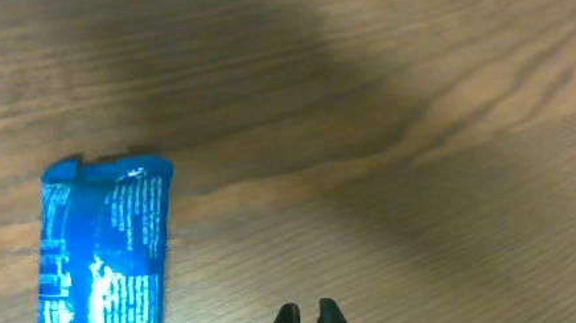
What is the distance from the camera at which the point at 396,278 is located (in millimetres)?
238

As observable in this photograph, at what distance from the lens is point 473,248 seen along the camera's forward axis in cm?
25.3

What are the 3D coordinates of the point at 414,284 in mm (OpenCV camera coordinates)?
(72, 70, 240)

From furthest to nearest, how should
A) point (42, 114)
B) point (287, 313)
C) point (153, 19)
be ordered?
point (153, 19)
point (42, 114)
point (287, 313)

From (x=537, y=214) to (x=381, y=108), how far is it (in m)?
0.124

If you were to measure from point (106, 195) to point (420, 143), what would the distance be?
17.8 cm

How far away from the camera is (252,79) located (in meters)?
0.245

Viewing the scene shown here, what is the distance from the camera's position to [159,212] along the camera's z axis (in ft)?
0.639

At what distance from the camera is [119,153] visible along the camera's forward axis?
0.720 feet

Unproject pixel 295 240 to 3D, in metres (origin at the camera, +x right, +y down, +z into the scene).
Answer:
(0.004, 0.043, 0.230)

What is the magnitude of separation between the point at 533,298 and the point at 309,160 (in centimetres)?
16.4

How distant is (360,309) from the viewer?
229mm

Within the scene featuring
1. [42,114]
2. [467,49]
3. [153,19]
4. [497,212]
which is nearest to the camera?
[42,114]

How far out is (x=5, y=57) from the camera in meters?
0.218

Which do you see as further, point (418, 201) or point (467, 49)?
point (467, 49)

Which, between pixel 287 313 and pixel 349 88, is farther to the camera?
pixel 349 88

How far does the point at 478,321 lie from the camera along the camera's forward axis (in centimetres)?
24.4

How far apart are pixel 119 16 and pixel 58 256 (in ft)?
0.428

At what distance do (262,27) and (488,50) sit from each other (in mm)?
155

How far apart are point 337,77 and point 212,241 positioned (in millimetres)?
121

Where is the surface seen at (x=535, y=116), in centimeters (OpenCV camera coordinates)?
(16.8, -3.0, 28.6)

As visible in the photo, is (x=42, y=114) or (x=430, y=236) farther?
(x=430, y=236)

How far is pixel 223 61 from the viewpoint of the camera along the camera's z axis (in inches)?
9.61
